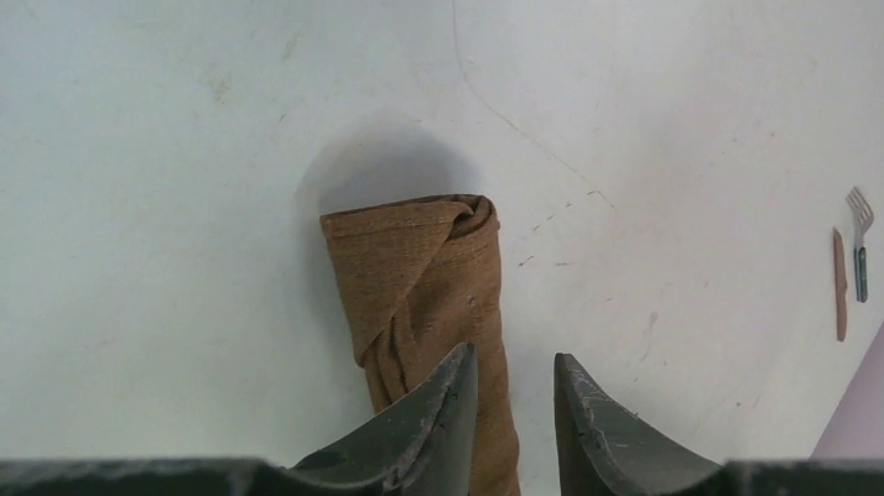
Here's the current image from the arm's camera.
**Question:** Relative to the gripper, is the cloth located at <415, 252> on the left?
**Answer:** Yes.

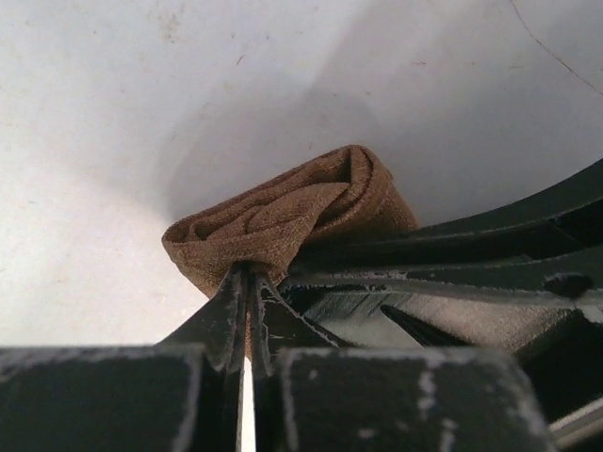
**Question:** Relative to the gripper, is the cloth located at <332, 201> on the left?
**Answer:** No.

